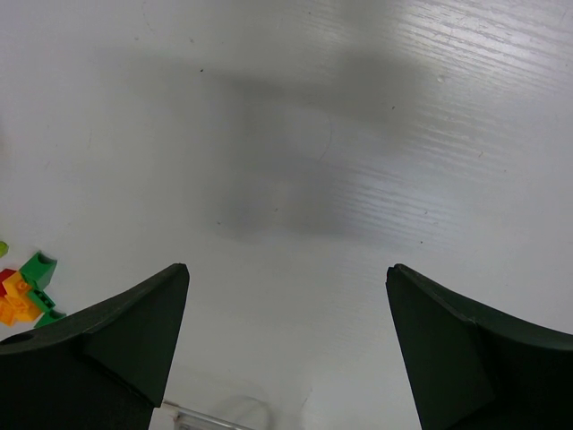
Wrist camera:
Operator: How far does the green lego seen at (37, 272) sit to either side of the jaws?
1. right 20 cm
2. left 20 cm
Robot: 2
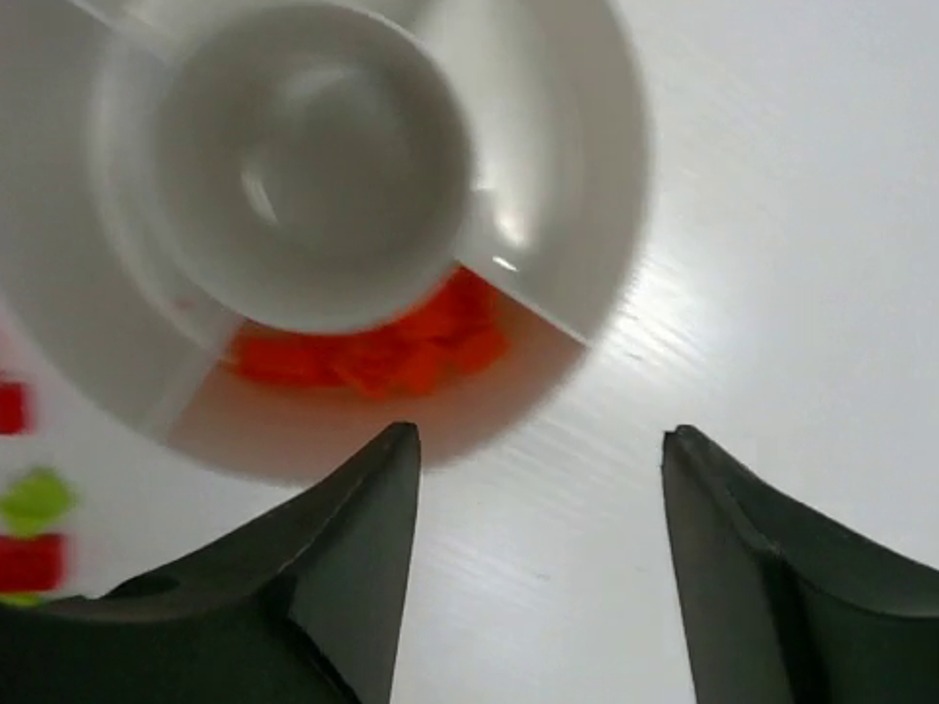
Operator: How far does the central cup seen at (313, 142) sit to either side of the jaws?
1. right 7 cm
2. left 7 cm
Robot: 2
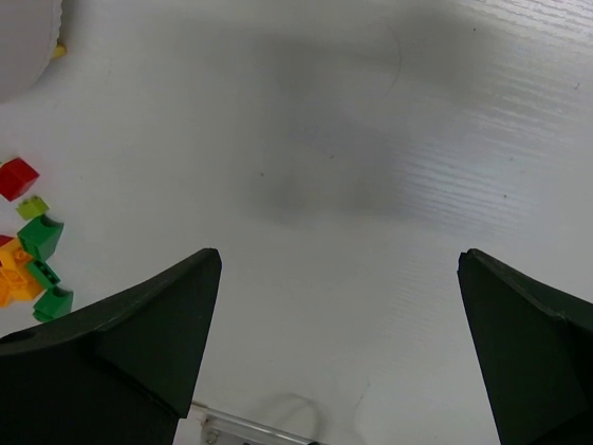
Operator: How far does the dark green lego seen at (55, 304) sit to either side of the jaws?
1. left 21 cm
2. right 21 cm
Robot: 1
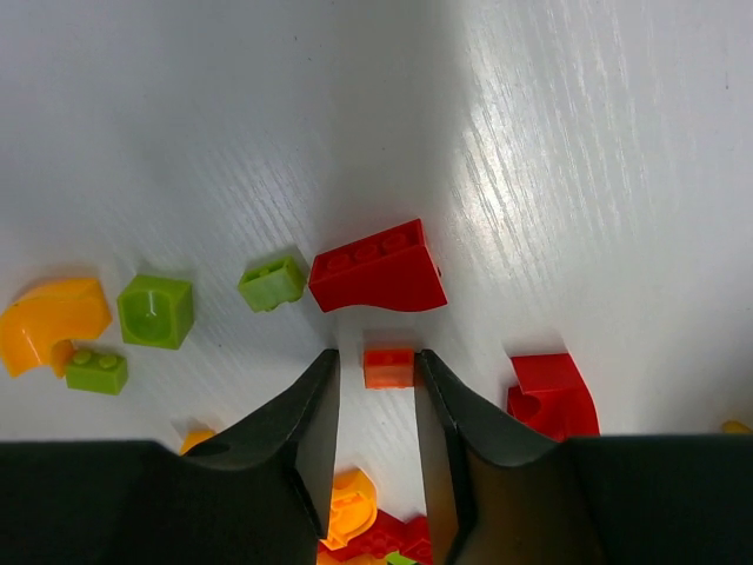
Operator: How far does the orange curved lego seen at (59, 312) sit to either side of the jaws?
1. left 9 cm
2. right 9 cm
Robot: 1
